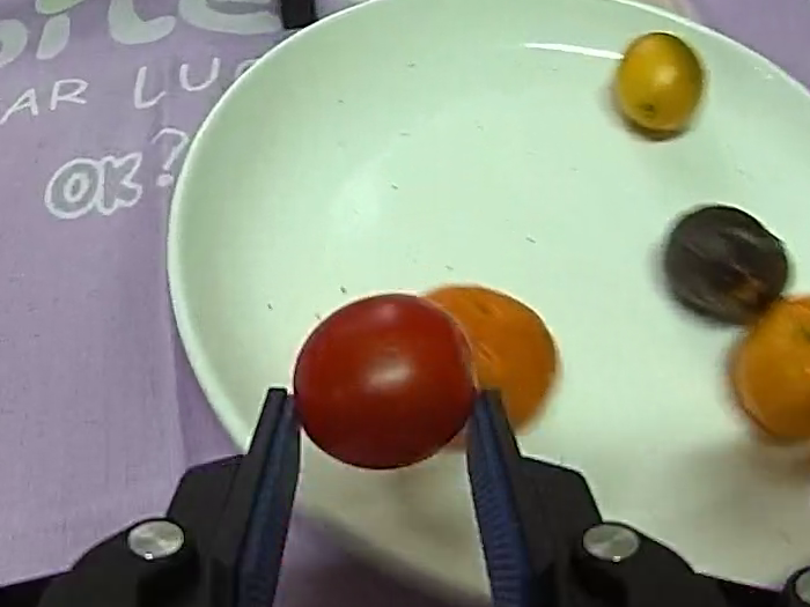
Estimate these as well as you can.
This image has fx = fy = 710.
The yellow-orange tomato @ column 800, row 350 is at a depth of seventeen centimetres.
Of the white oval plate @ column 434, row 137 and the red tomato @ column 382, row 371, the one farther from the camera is the white oval plate.
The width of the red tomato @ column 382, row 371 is three centimetres.
